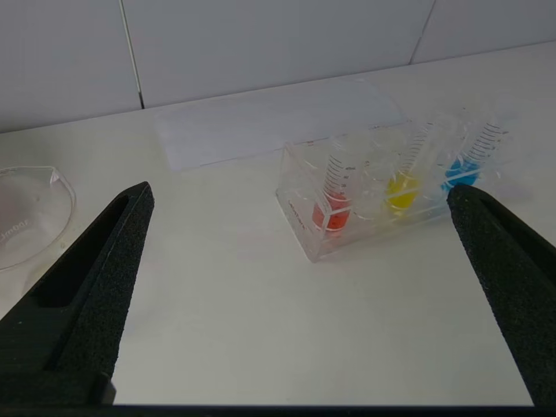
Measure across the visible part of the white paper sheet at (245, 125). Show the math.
True size ≈ 30.8 cm
Opposite edges: (159, 140), (391, 100)
Size in pixels = √((391 - 159)² + (140 - 100)²) = 235 px
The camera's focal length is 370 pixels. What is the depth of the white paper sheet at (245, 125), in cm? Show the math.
Distance = focal length × true size / size in pixels = 370 × 30.8 / 235 = 48.5 cm
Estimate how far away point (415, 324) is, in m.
0.318
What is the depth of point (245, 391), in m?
0.275
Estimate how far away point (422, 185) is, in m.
0.339
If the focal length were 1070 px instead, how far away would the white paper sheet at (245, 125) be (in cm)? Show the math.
Distance = focal length × true size / size in pixels = 1070 × 30.8 / 235 = 140.2 cm
